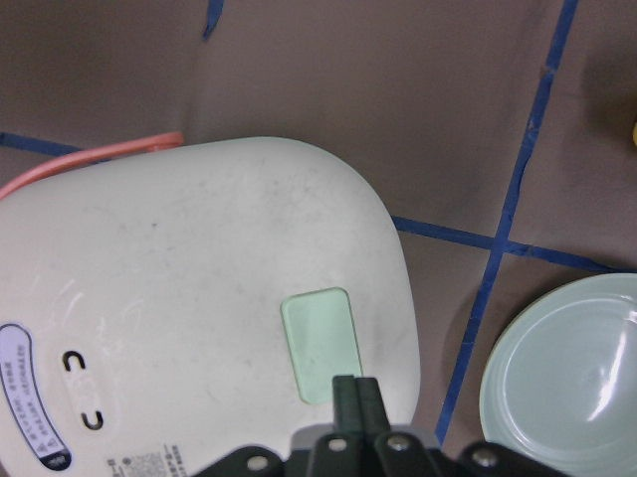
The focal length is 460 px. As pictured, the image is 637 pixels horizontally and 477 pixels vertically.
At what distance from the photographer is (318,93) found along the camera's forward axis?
1.094 ft

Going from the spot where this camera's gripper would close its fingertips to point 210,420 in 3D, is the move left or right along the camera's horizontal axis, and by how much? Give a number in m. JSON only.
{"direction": "left", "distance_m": 0.055}

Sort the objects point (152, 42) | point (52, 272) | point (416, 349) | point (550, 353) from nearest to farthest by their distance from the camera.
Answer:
point (52, 272) < point (416, 349) < point (152, 42) < point (550, 353)

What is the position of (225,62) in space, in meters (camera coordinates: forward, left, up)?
(0.328, 0.071, 0.124)

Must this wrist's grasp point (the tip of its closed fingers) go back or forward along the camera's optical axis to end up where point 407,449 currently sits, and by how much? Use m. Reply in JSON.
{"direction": "back", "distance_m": 0.048}

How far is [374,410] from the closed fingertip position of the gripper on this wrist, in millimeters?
28

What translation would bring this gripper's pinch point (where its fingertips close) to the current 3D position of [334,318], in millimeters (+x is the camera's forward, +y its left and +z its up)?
(14, 7, 29)

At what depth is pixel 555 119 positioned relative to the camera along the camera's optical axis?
0.340m

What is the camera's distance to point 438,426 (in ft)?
1.283

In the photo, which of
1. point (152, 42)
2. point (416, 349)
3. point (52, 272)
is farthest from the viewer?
point (152, 42)

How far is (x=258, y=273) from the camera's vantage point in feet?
0.552

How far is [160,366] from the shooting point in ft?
0.569

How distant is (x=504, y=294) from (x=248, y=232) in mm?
270

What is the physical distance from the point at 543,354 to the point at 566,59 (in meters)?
0.227

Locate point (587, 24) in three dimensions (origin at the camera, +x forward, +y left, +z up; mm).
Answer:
(327, -188, 151)

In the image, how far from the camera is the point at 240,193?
0.540 feet

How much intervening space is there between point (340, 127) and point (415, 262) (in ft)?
0.391

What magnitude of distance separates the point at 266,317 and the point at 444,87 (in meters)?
0.240

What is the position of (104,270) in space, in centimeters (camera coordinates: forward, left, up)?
(16.6, 8.0, -1.3)

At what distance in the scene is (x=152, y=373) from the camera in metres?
0.174

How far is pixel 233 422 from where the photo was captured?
180mm

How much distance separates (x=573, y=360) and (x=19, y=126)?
46.3cm

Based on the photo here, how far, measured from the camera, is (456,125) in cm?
34.0

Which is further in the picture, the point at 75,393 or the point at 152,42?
the point at 152,42

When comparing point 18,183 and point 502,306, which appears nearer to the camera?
point 18,183

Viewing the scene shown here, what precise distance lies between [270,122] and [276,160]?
17.9cm
